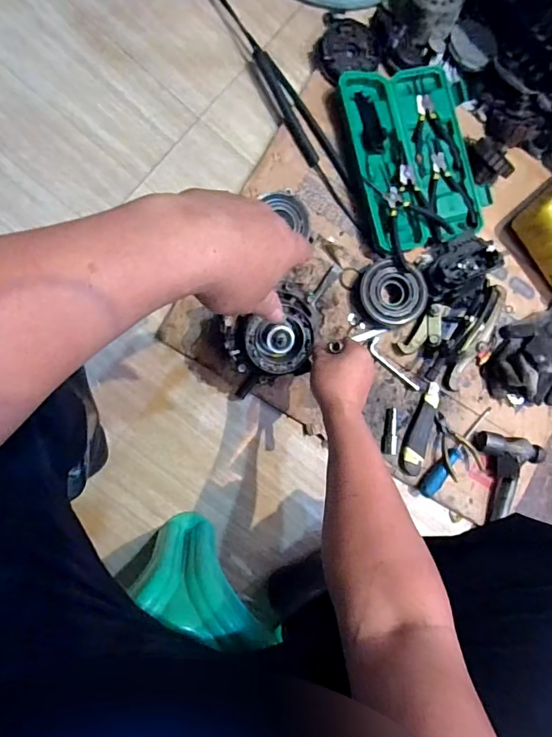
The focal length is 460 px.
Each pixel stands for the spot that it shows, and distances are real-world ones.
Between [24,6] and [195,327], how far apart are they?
0.561 metres

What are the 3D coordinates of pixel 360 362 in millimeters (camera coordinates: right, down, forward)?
(98, -5, 537)

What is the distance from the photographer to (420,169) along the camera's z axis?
80.7 centimetres

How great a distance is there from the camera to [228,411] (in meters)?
0.743

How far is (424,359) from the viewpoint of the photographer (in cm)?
80.1

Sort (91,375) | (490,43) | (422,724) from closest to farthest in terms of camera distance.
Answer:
(422,724), (91,375), (490,43)

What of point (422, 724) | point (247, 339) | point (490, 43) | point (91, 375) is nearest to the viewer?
point (422, 724)

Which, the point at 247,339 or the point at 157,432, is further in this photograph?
the point at 157,432

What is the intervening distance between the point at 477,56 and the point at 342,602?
0.917 meters

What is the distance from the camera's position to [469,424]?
0.817 m

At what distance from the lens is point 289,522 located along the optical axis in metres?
0.745

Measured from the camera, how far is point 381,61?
80.6 centimetres

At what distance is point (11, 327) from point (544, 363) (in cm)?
84.3

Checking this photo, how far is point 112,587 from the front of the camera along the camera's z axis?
36.8 centimetres

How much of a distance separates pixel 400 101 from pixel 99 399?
706 millimetres

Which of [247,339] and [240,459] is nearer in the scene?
[247,339]

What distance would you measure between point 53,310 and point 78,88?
2.371ft

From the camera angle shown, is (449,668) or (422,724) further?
(449,668)

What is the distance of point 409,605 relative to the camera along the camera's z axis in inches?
13.97

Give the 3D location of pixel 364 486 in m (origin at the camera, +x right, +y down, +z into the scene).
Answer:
(0.085, 0.114, 0.433)

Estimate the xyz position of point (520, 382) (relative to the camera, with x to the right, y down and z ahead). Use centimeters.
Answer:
(41.1, 2.7, 76.7)

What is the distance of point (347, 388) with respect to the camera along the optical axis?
0.516 metres

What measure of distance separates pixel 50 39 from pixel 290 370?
65.5 cm
